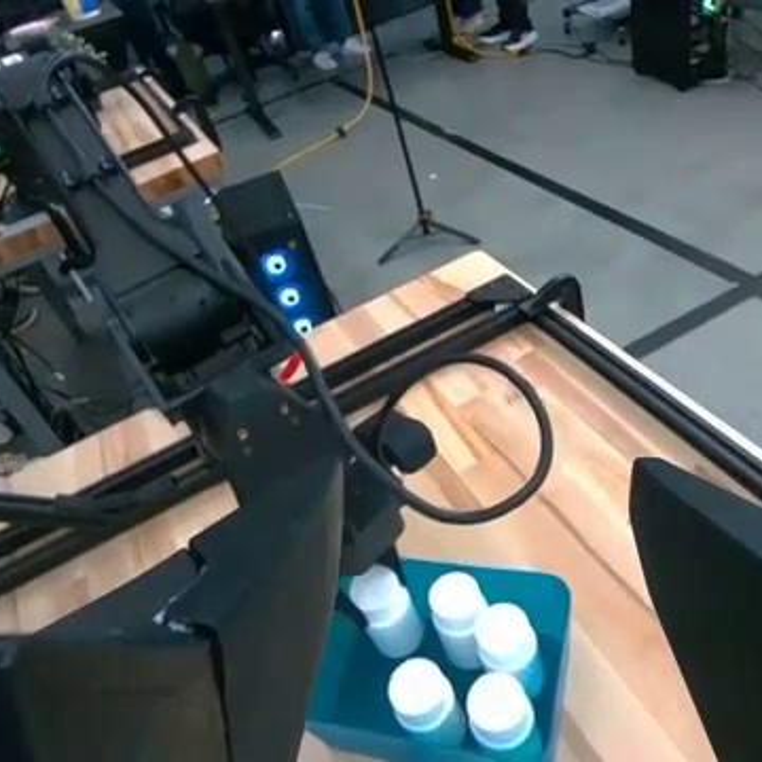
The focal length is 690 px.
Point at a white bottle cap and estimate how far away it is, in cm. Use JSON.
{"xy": [498, 705], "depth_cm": 41.1}
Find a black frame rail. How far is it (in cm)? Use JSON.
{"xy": [62, 528], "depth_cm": 66.6}
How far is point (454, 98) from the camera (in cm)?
408.2
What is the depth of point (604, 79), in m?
3.76
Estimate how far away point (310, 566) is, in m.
0.08
